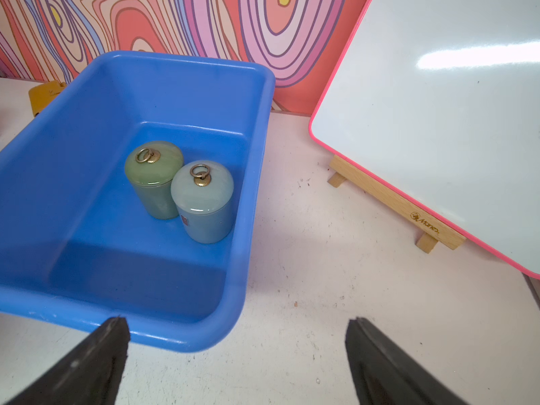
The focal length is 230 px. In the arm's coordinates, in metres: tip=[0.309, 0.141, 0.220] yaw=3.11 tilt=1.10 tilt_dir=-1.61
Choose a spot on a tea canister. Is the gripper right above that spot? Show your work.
Tea canister: pixel (154, 162)
Going straight down, the gripper lands at: (239, 364)
Error right in the picture ≈ -0.118 m
Error up in the picture ≈ 0.201 m
Picture right, in the arm's axes = (cos(yaw), sin(yaw)) = (cos(3.11), sin(3.11)) = (-1.000, 0.032)
Picture up, in the arm's axes = (-sin(yaw), cos(yaw)) = (-0.032, -1.000)
Move = error right · picture right + error up · picture up = -0.118 · (-1.000, 0.032) + 0.201 · (-0.032, -1.000) = (0.112, -0.205) m
Goal = tip + move = (0.309, 0.141) + (0.112, -0.205) = (0.421, -0.064) m
Distance to move = √(0.112² + (-0.205)²) = 0.234 m
Lined up (within 0.02 m)? 0.234 ≥ 0.02, so no
